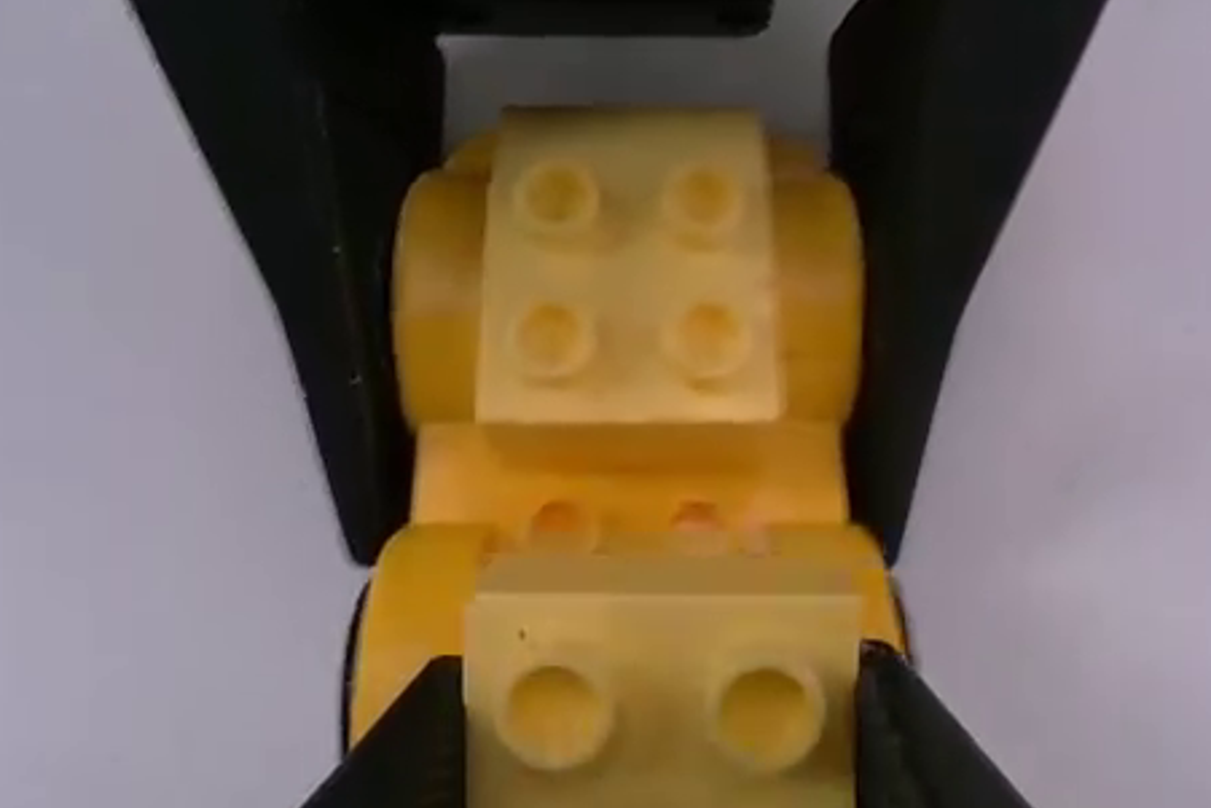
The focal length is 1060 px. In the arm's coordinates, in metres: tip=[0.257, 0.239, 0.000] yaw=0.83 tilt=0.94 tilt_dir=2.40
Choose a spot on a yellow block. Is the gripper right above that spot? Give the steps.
Yellow block: at (626, 259)
Where the gripper would land: (658, 709)
Offset right in the picture ≈ -0.004 m
Offset up in the picture ≈ 0.045 m
Picture right, in the arm's axes = (cos(yaw), sin(yaw)) = (cos(0.83), sin(0.83)) = (0.675, 0.738)
Picture up, in the arm's axes = (-sin(yaw), cos(yaw)) = (-0.738, 0.675)
Move = offset right × picture right + offset up × picture up = -0.004 × (0.675, 0.738) + 0.045 × (-0.738, 0.675) = (-0.036, 0.027) m
New position = tip + move = (0.257, 0.239) + (-0.036, 0.027) = (0.221, 0.266) m
Length of the move = √((-0.036)² + 0.027²) = 0.045 m
Lined up (within 0.02 m)? 0.045 ≥ 0.02, so no
